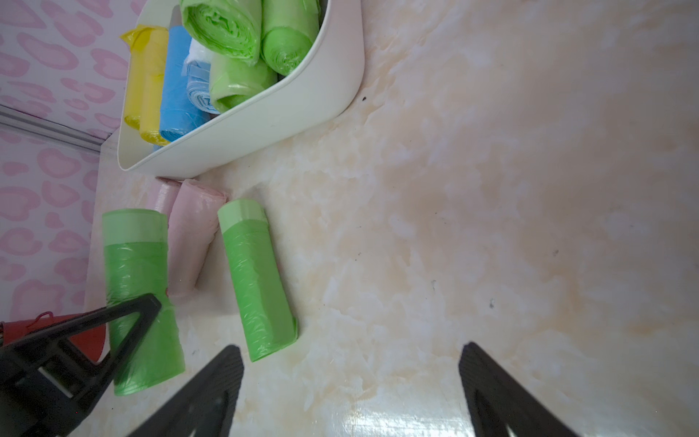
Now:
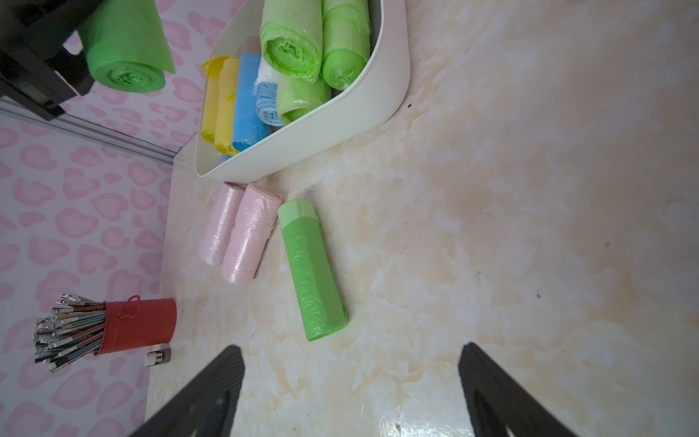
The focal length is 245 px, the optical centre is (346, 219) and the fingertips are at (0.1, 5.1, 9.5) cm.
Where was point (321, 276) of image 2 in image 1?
[267, 287]
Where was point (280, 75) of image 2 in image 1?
[212, 52]
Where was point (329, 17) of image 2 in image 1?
out of view
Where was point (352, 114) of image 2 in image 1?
[299, 104]
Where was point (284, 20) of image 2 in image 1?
out of view
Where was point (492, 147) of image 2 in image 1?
[447, 148]
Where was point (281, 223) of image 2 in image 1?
[222, 226]
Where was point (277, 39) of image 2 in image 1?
[200, 6]
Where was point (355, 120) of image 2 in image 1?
[303, 112]
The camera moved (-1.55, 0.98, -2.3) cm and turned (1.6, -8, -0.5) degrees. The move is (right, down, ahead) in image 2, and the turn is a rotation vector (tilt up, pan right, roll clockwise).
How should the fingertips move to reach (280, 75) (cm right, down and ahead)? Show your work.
Match in image 1: (212, 52)
Lens distortion: small
Without the rotation = (212, 52) rotated by (-1.6, 8, 0.5) degrees = (257, 71)
Shift in x = 257 - 280 = -23 px
Pixels from centre = 257 - 346 = -89 px
Depth = (focal length * move right - pixels from centre * move ahead) / shift = (245 * (-1.55) - (-89) * (-2.3)) / (-23) = (-379.75 - 204.7) / (-23) = -584.45 / (-23) = 25.4 cm
Right of the camera ≈ -6.8 cm
Down from the camera ≈ -14.0 cm
Offset = (right, down, depth) - fingertips = (-6.8, -14.0, 25.4) - (0.1, 5.1, 9.5) = (-6.9, -19.1, 15.9) cm
Between the fingers? no
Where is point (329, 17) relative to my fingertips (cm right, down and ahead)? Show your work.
Match in image 1: out of view, so can't triangulate
Estimated depth ≈ 22.4 cm
Right of the camera ≈ -1.5 cm
Down from the camera ≈ -17.3 cm
Offset = (right, down, depth) - fingertips = (-1.5, -17.3, 22.4) - (0.1, 5.1, 9.5) = (-1.6, -22.4, 12.9) cm
Between the fingers? no
